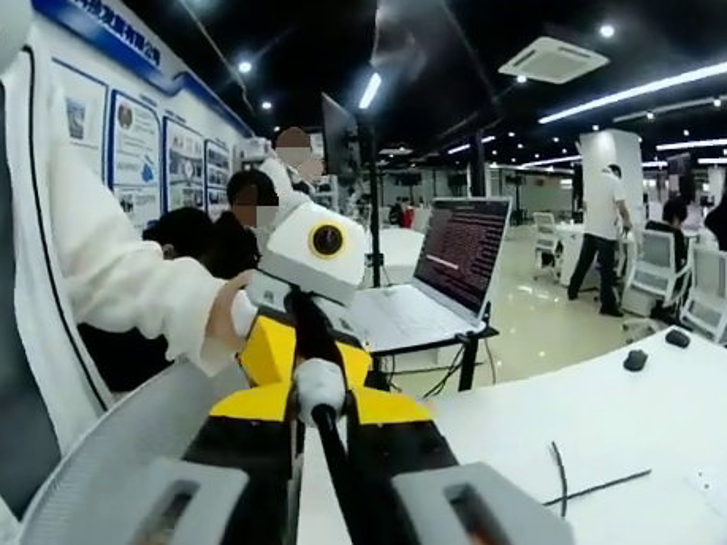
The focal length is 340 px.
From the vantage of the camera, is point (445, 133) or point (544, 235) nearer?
point (445, 133)

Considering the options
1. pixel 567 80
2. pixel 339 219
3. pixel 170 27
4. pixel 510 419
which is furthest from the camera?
pixel 567 80

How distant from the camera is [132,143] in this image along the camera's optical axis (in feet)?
5.800

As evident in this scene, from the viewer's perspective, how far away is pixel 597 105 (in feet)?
11.380

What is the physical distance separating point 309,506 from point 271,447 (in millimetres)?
399

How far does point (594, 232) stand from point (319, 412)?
12.314ft

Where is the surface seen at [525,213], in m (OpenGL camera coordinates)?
(2.851, 0.965, -5.304)

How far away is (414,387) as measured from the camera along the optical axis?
1.885m

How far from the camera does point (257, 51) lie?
9.042 ft

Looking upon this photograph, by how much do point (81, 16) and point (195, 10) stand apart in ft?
3.787

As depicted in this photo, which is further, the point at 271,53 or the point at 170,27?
the point at 271,53

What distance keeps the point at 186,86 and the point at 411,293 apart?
299.5 cm

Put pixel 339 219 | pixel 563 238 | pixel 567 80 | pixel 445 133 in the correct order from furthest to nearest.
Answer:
pixel 563 238 → pixel 567 80 → pixel 445 133 → pixel 339 219

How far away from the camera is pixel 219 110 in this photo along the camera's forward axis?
3398 millimetres

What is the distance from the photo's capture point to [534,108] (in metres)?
4.336

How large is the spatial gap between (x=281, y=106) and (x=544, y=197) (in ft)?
15.296

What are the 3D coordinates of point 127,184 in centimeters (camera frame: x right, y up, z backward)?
(-156.3, 56.0, -176.4)

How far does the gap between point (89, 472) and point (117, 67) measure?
95.33 inches

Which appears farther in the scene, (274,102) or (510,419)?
(274,102)

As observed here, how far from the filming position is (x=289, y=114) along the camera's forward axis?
173.53 inches

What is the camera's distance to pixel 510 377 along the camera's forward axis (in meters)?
2.072

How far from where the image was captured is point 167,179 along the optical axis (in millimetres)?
2349

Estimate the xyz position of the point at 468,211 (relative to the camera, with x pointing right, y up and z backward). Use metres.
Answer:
(0.235, 0.131, -0.711)
